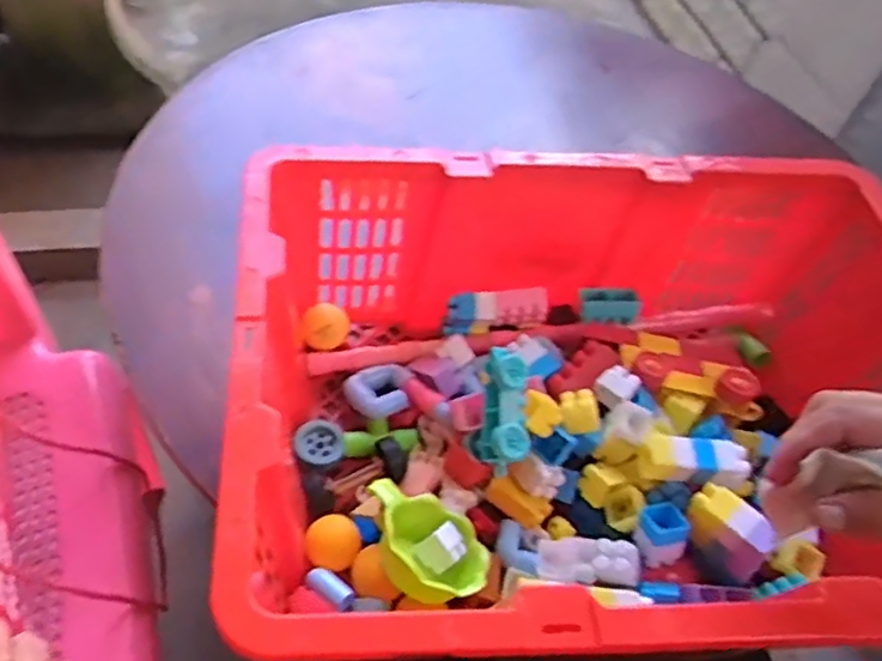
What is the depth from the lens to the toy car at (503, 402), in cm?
52.3
